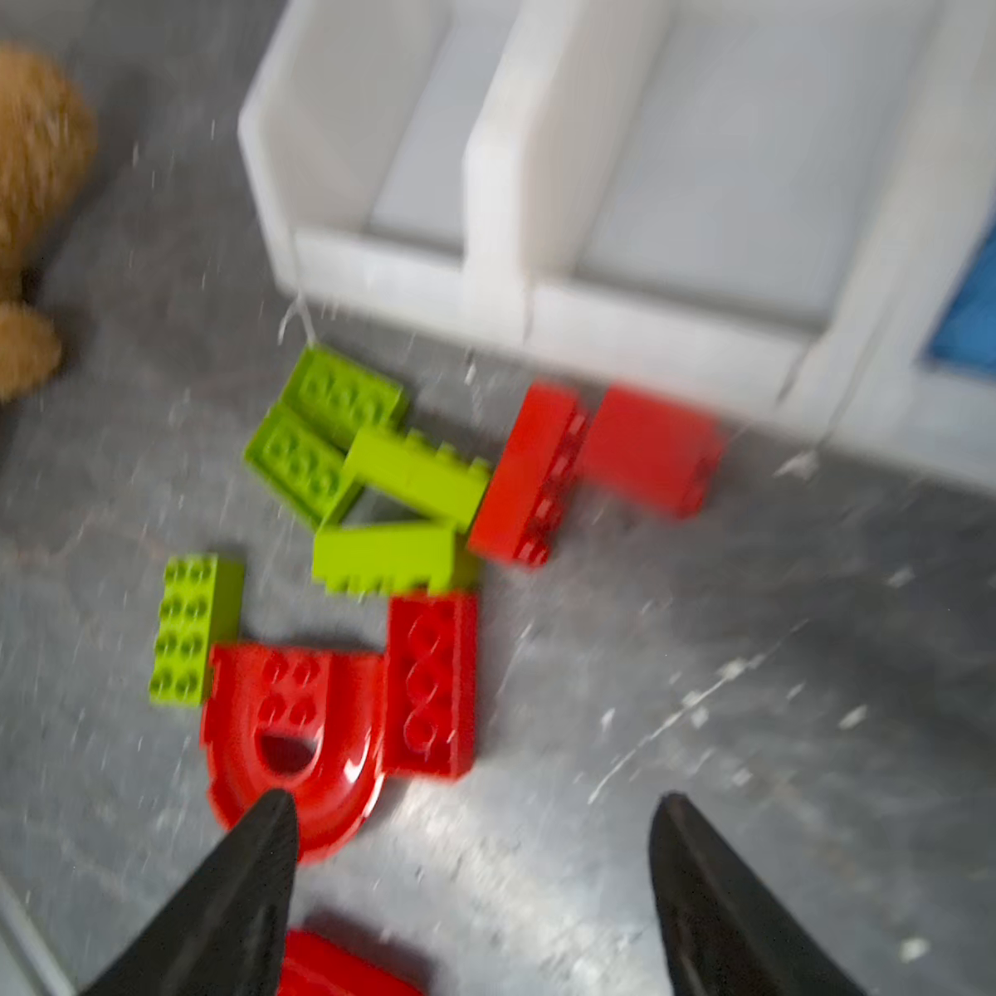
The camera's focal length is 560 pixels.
left/right shift for the small red lego at (651, 451) (inches; positive means right) ... 2.4
depth reading for the small red lego at (651, 451) (inches) ... 7.4
wrist image vertical delta from the tool axis to the small red lego at (651, 451) (inches; use signs: + is down) ... -0.6
